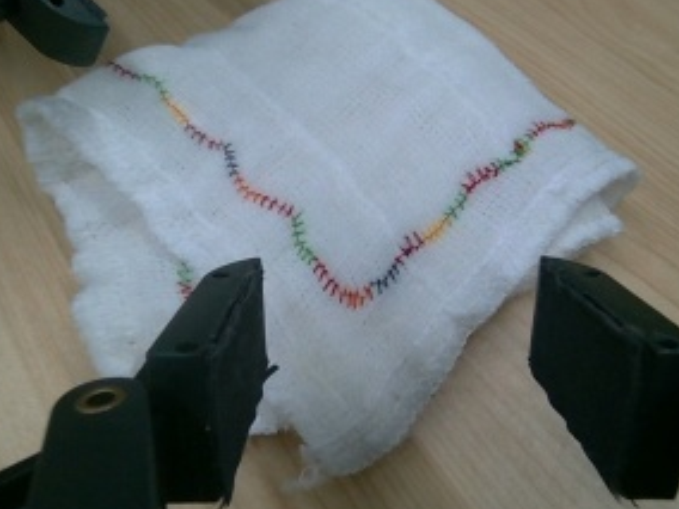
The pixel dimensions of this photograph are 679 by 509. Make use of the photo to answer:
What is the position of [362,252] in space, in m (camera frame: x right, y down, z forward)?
(0.006, -0.001, 0.140)

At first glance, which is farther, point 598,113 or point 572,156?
point 598,113

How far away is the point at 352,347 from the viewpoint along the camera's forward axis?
131 millimetres

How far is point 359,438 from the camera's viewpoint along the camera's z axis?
0.409 ft

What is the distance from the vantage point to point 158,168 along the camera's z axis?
15.2cm

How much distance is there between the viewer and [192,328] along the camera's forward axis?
0.073m

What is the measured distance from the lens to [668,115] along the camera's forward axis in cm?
20.3

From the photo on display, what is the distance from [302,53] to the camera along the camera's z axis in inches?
6.68

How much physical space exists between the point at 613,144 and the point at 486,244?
3.60 inches

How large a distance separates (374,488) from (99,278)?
0.313ft

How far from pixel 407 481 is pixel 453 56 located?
12.8 cm

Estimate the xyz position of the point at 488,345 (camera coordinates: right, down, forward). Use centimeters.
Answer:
(4.4, 2.7, 15.1)

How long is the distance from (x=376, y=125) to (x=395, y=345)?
0.070 m

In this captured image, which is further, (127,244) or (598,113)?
(598,113)

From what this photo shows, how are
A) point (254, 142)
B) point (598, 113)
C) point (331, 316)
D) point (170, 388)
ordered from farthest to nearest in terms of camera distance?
1. point (598, 113)
2. point (254, 142)
3. point (331, 316)
4. point (170, 388)

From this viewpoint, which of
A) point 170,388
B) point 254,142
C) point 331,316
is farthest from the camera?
point 254,142

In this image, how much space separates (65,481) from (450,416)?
0.350 ft

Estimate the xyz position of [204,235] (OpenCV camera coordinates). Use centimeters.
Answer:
(-3.7, -0.5, 14.6)

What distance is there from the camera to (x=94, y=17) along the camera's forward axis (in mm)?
160

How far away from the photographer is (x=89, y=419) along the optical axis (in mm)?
61

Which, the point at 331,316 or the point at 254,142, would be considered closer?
the point at 331,316

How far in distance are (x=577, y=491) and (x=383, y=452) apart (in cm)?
5.2

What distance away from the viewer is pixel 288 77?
0.165 m
